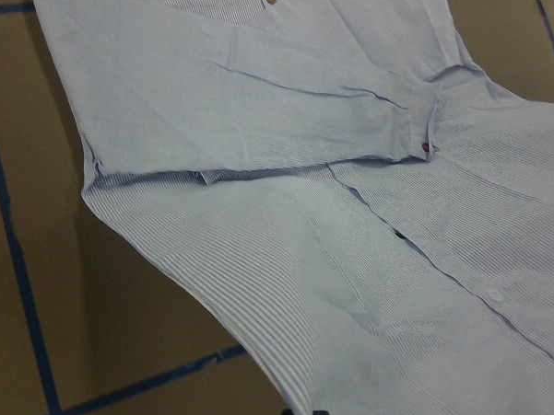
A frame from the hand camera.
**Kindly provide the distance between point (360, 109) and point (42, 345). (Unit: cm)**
The distance separating point (360, 109) and point (42, 345) is roughly 43.7 cm.

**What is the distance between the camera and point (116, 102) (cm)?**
Along the camera's viewing axis, point (116, 102) is 44.9 cm out.

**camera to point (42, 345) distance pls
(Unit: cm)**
Point (42, 345) is at a depth of 40.0 cm.

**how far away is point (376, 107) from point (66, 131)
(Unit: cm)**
The vector from point (66, 131) to point (376, 107) has a length of 36.5 cm.

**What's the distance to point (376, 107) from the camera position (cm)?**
Point (376, 107) lies at roughly 55.2 cm from the camera.

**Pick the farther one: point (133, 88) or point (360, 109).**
For point (133, 88) versus point (360, 109), the deeper object is point (360, 109).

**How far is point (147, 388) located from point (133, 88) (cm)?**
In the real scene, point (147, 388) and point (133, 88) are separated by 30.9 cm, point to point.

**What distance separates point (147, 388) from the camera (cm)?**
The distance from the camera to point (147, 388) comes out to 42.1 cm.

